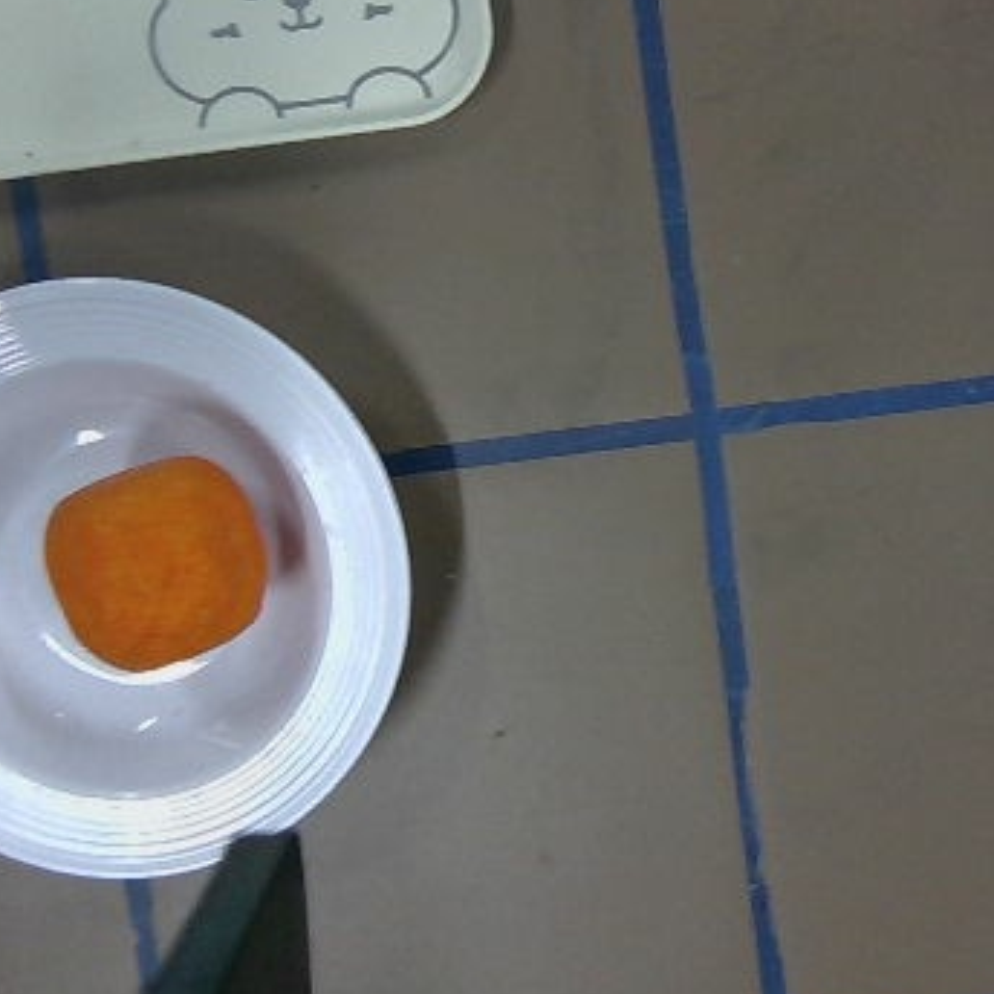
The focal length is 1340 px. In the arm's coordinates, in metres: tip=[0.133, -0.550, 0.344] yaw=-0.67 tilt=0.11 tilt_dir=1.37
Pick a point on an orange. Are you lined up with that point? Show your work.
Orange: pixel (154, 550)
Going straight down, the gripper lands at: (689, 511)
Gap right in the picture ≈ -0.177 m
Gap up in the picture ≈ -0.002 m
Picture right, in the arm's axes = (cos(yaw), sin(yaw)) = (cos(-0.67), sin(-0.67)) = (0.784, -0.621)
Picture up, in the arm's axes = (-sin(yaw), cos(yaw)) = (0.621, 0.784)
Move = gap right * picture right + gap up * picture up = -0.177 * (0.784, -0.621) + (-0.002) * (0.621, 0.784) = (-0.140, 0.108) m
New position = tip + move = (0.133, -0.550) + (-0.140, 0.108) = (-0.007, -0.442) m
Distance to move = sqrt((-0.140)^2 + 0.108^2) = 0.177 m
Lined up (within 0.02 m)? 0.177 >= 0.02, so no
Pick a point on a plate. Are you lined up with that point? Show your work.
Plate: pixel (85, 767)
Going straight down, the gripper lands at: (689, 511)
Gap right in the picture ≈ -0.229 m
Gap up in the picture ≈ -0.089 m
Picture right, in the arm's axes = (cos(yaw), sin(yaw)) = (cos(-0.67), sin(-0.67)) = (0.784, -0.621)
Picture up, in the arm's axes = (-sin(yaw), cos(yaw)) = (0.621, 0.784)
Move = gap right * picture right + gap up * picture up = -0.229 * (0.784, -0.621) + (-0.089) * (0.621, 0.784) = (-0.235, 0.072) m
New position = tip + move = (0.133, -0.550) + (-0.235, 0.072) = (-0.102, -0.478) m
Distance to move = sqrt((-0.235)^2 + 0.072^2) = 0.246 m
Lined up (within 0.02 m)? 0.246 >= 0.02, so no
